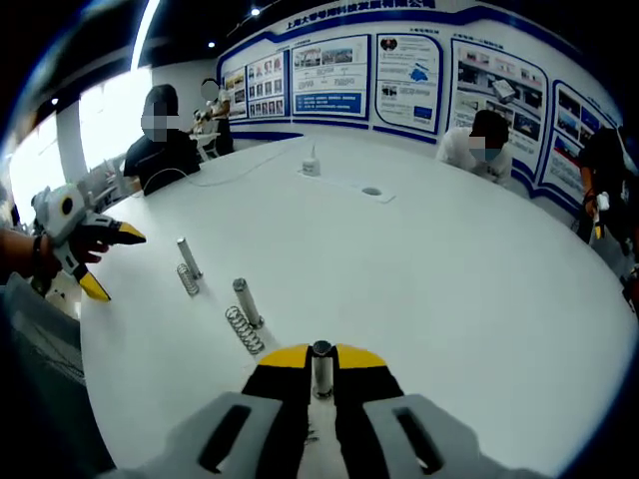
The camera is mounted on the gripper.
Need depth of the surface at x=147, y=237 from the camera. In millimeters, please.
302mm
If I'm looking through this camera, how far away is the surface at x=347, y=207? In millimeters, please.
373mm
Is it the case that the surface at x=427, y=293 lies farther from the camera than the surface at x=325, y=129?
No
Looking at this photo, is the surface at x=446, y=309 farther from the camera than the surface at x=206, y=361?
Yes
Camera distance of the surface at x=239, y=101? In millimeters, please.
3053mm
